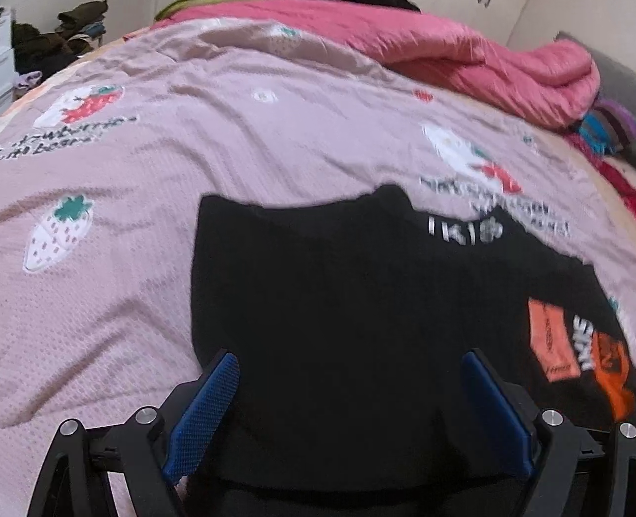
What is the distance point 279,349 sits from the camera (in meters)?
0.142

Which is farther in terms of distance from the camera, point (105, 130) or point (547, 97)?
point (547, 97)

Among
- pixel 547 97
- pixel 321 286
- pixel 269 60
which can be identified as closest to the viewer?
pixel 321 286

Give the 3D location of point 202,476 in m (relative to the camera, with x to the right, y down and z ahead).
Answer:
(-0.052, 0.090, 0.098)

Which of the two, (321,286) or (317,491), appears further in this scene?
(321,286)

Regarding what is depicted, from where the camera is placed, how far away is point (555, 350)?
0.553ft

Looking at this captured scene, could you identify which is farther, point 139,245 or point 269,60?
point 269,60

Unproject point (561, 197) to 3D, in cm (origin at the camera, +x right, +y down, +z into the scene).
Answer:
(41.3, -11.3, 39.5)

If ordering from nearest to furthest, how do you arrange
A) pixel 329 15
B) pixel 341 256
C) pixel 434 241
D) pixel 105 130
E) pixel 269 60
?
1. pixel 341 256
2. pixel 434 241
3. pixel 105 130
4. pixel 269 60
5. pixel 329 15

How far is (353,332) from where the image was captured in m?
0.158

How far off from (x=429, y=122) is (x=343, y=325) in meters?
0.402

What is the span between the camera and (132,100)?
11.96 inches

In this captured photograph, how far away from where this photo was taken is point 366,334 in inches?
6.26

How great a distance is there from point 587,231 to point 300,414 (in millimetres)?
489

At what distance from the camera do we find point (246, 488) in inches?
3.82

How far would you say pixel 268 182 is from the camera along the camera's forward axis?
244 mm

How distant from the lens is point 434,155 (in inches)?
13.96

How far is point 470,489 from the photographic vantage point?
0.355 ft

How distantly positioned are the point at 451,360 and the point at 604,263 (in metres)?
0.365

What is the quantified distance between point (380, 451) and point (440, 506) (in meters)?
0.048

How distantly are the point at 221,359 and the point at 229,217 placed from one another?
3.88 inches

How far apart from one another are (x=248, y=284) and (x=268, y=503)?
0.361 ft

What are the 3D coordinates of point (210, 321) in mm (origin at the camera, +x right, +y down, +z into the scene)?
(-54, 30, 142)
